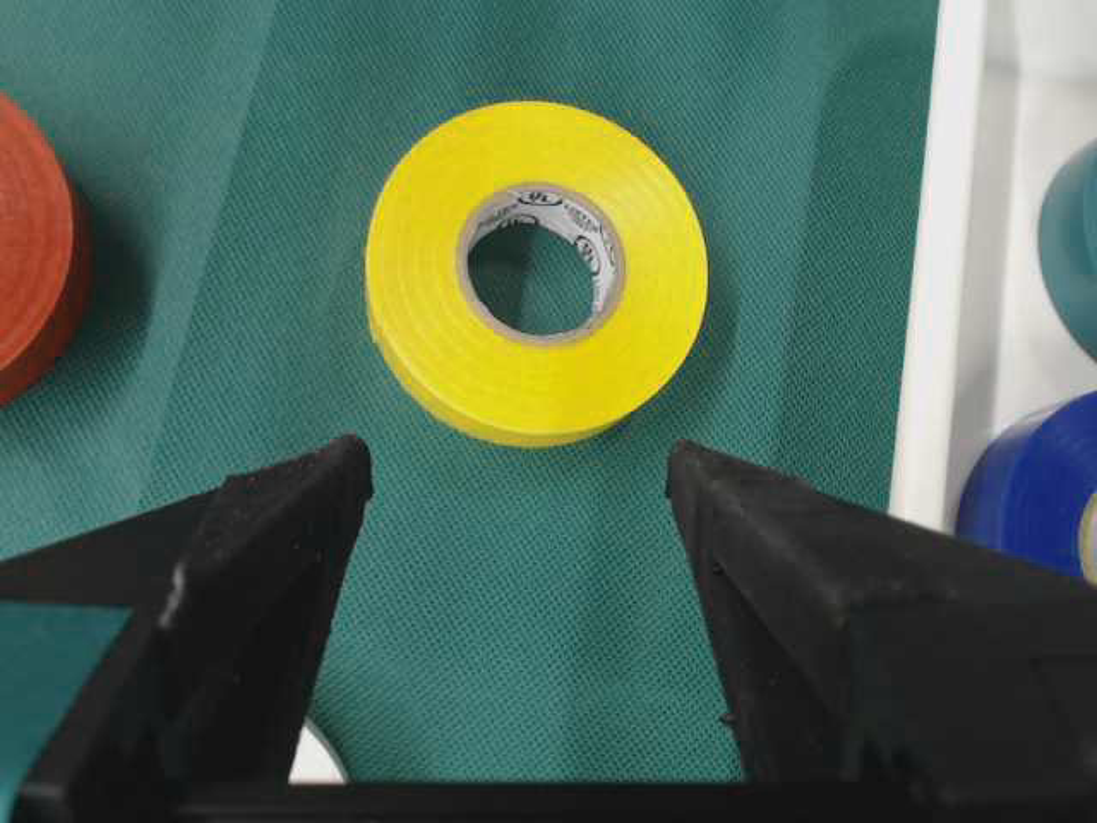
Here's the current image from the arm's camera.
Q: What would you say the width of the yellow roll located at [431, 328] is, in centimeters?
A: 7.3
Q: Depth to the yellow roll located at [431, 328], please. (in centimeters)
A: 22.8
